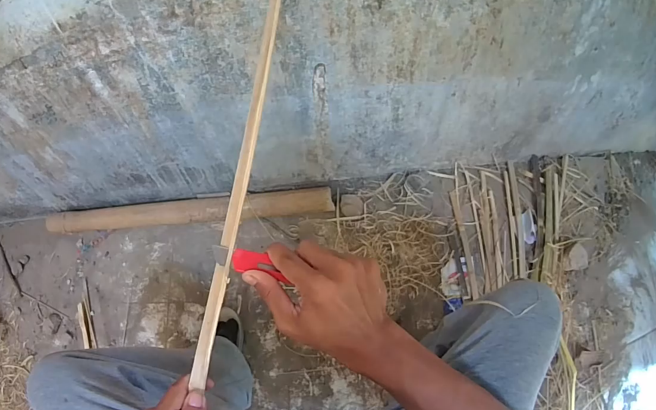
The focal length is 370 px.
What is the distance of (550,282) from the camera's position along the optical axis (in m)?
0.798

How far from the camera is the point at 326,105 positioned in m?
0.742

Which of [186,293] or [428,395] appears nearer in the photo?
[428,395]

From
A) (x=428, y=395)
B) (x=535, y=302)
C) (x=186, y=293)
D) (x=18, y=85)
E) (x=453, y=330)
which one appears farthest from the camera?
(x=186, y=293)

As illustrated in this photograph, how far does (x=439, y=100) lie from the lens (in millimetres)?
763

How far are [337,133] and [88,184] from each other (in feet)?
2.186

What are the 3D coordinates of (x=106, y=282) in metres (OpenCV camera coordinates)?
(-0.587, 0.214, 0.842)

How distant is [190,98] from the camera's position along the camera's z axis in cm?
66.3

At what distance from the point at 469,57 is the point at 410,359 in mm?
592

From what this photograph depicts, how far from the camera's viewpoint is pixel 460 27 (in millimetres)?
598

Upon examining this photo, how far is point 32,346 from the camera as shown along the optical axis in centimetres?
72.7

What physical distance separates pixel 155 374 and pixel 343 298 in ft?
1.144

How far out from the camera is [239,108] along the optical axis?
0.709 m

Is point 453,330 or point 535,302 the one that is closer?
point 535,302

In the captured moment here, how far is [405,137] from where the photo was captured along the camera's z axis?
2.853ft

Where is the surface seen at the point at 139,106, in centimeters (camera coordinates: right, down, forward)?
(-36.9, -20.4, 65.0)

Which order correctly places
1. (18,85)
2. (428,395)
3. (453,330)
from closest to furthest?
(428,395)
(453,330)
(18,85)

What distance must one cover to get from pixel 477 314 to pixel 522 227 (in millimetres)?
601

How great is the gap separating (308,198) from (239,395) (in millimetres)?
482

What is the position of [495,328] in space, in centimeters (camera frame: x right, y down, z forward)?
(19.3, 12.9, 36.1)

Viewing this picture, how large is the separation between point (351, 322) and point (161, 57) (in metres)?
0.539

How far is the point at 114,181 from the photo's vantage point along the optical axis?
0.840m
